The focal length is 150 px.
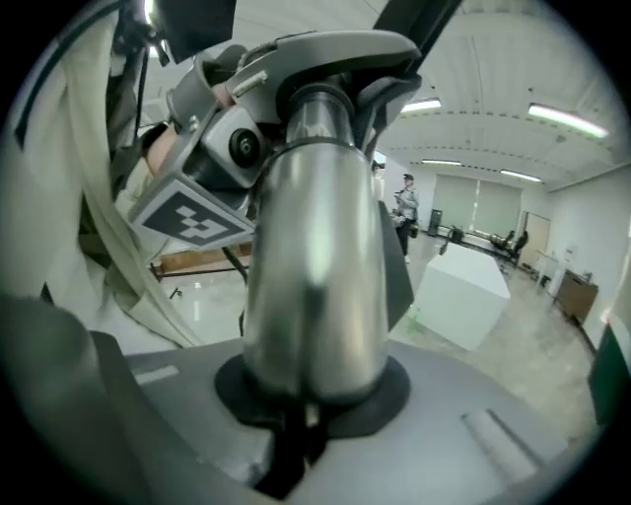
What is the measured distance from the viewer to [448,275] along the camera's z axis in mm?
935

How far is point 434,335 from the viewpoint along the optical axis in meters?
1.009

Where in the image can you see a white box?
(463, 291)

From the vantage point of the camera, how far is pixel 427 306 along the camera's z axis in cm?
110.1

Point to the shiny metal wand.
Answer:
(316, 265)
